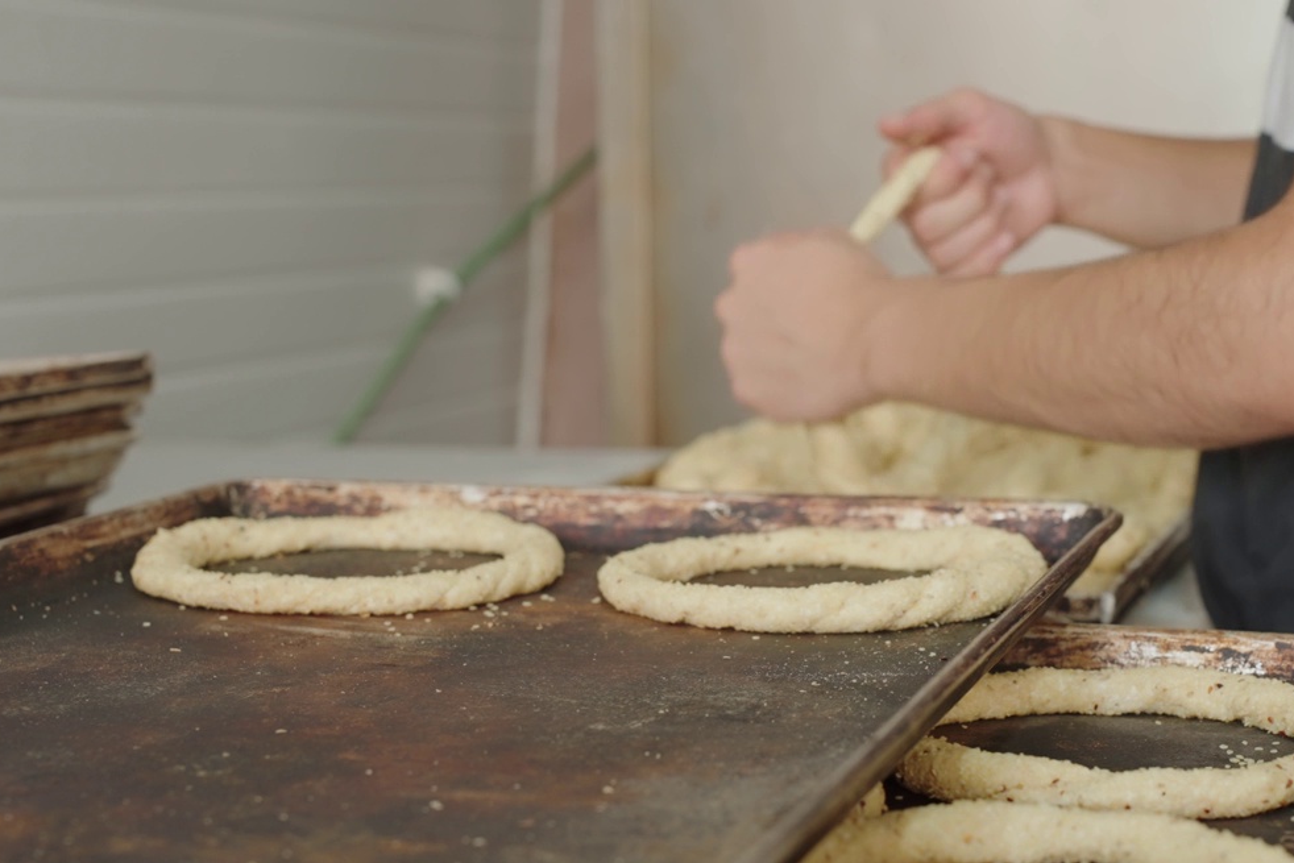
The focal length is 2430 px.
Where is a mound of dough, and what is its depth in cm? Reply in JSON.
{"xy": [948, 468], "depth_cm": 179.2}
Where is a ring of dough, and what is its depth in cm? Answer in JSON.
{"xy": [1147, 785], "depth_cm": 104.1}
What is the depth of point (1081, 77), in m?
2.525
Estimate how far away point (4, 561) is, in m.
1.246
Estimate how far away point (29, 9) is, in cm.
202.7
